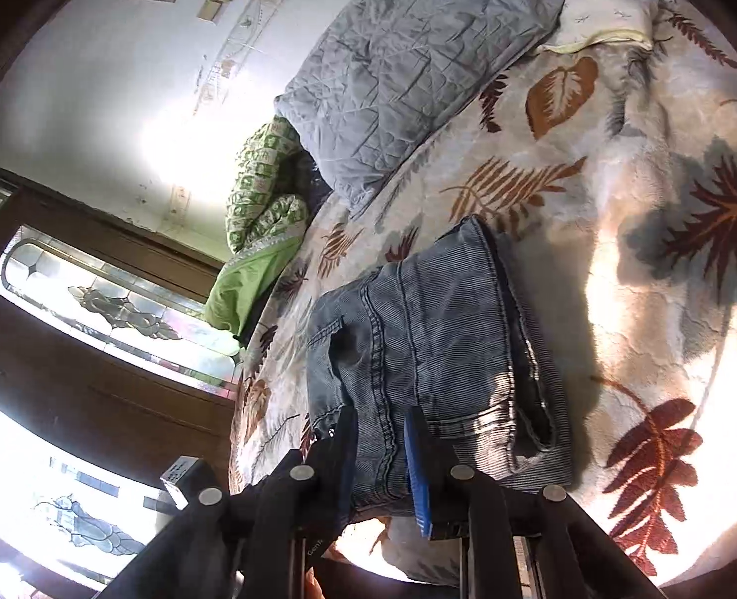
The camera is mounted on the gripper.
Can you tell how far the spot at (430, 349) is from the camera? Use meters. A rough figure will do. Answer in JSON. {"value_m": 0.20}
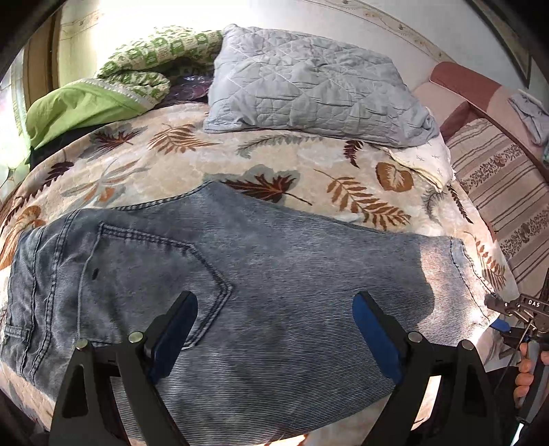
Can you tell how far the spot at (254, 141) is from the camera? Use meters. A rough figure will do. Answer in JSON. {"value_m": 0.41}
